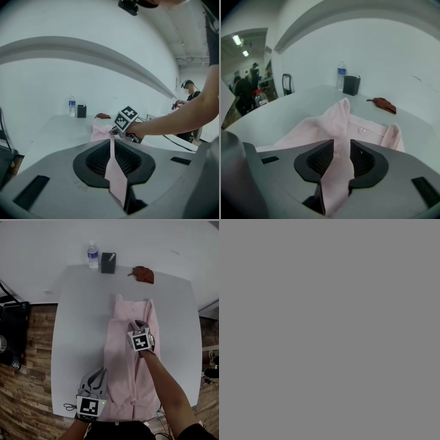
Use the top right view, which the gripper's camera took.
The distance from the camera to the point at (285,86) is 1308 mm.
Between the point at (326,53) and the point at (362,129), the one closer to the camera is the point at (362,129).
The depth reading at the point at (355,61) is 355 mm.
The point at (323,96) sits 383 mm from the camera.
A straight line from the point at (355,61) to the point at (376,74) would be 164 mm long.
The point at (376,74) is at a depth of 313 mm.
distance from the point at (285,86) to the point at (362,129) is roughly 1703 mm
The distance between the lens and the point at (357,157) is 80 mm.
